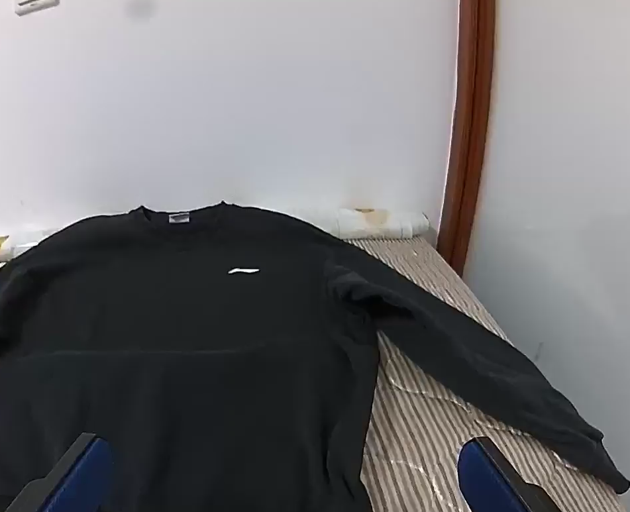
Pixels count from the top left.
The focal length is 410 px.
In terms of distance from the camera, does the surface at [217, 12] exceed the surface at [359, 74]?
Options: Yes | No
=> No
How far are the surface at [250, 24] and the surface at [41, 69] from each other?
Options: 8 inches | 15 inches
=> 15 inches
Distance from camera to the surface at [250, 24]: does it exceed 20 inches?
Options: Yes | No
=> Yes
